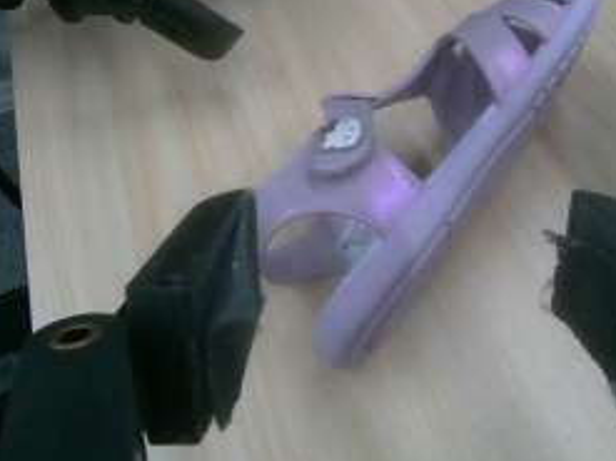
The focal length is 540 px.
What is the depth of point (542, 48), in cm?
17.8
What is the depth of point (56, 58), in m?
0.294
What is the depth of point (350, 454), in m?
0.183
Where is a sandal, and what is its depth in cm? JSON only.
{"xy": [385, 215], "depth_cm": 16.4}
